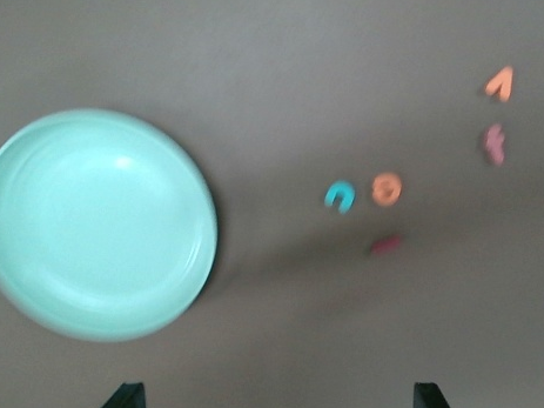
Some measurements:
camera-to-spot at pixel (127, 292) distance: 0.426 m.
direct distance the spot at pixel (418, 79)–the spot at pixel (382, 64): 0.035 m.
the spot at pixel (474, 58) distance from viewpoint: 0.385 m.
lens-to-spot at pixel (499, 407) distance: 0.451 m.
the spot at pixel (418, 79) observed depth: 0.390 m.
